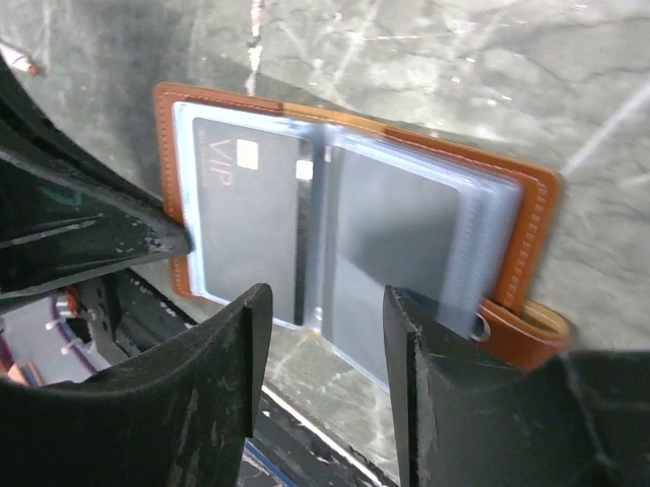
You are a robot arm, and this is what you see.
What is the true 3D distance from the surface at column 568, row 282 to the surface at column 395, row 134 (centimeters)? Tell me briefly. Roughly 7.1 centimetres in a straight line.
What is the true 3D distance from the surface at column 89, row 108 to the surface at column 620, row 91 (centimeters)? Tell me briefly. Roughly 28.6 centimetres in a straight line.
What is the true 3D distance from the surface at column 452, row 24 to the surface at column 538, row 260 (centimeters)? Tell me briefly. Roughly 7.4 centimetres in a straight line.
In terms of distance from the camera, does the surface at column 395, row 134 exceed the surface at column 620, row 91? yep
